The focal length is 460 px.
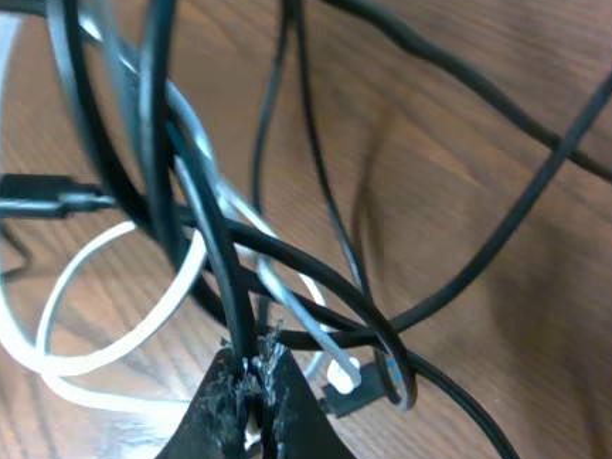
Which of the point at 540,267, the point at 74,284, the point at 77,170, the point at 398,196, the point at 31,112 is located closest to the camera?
the point at 540,267

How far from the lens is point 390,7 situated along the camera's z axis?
0.976 feet

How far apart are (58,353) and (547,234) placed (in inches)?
10.61

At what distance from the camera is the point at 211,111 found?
0.300 metres

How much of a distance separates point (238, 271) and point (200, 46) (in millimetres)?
288

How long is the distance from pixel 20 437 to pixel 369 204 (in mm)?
236

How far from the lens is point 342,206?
9.99 inches

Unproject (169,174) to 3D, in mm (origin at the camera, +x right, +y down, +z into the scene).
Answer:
(-24, -10, 79)

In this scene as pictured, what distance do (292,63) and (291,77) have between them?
0.012m

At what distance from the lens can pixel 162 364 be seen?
242 millimetres

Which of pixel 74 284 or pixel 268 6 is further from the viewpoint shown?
pixel 268 6

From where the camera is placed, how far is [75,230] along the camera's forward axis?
289 mm

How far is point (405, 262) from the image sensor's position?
235mm

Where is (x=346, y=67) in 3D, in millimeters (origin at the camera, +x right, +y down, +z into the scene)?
(24, -100, 288)

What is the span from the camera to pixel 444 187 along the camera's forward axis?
245 mm

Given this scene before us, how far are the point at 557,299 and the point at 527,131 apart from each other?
8.6 cm

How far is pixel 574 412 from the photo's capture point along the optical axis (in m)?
0.198

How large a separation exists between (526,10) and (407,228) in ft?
0.481

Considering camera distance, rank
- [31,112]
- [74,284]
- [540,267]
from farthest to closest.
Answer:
1. [31,112]
2. [74,284]
3. [540,267]

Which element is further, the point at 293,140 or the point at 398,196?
the point at 293,140

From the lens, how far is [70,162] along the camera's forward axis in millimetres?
314

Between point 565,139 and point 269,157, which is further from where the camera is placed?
point 269,157

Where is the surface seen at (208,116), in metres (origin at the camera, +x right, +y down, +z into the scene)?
(-0.065, -0.075, 0.299)
